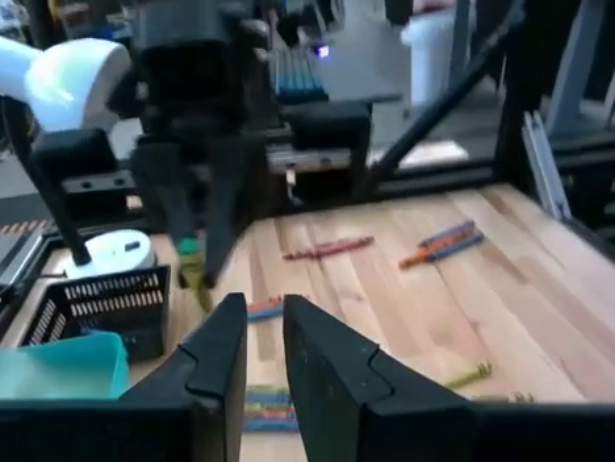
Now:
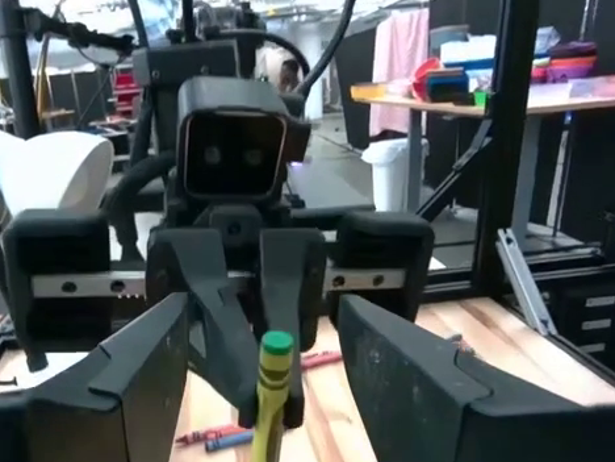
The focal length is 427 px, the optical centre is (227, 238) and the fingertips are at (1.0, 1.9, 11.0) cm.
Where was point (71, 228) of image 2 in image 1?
[78, 149]
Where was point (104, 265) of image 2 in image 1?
[111, 164]
